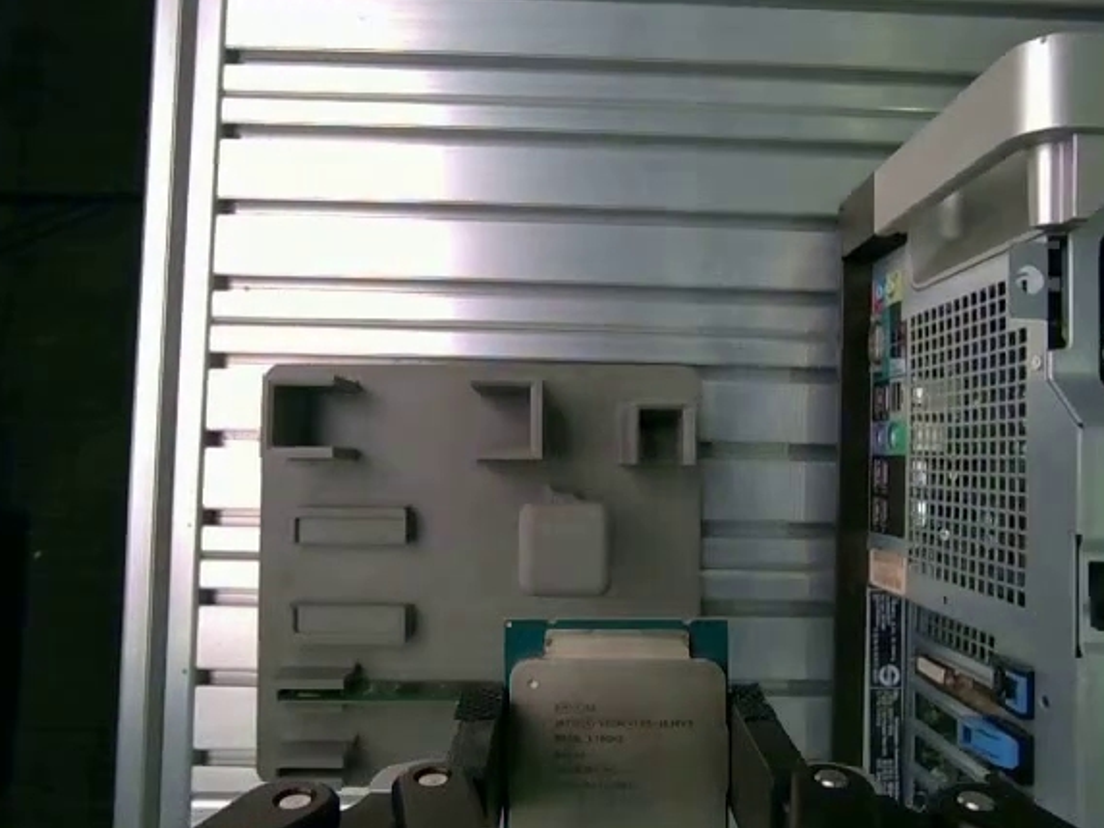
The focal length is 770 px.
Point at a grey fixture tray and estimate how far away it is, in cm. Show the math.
Position in the image: (441, 491)
Endpoints: (261, 572), (699, 572)
Size in pixels = 699 - 261 = 438 px
Actual size ~ 21.7 cm
Distance = focal length * actual size / size in pixels = 770 * 21.7 / 438 = 38.1 cm
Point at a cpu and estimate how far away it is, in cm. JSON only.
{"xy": [603, 730], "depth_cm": 14.9}
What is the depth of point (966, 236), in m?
0.29
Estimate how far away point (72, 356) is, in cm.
122.8
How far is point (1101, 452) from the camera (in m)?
0.22
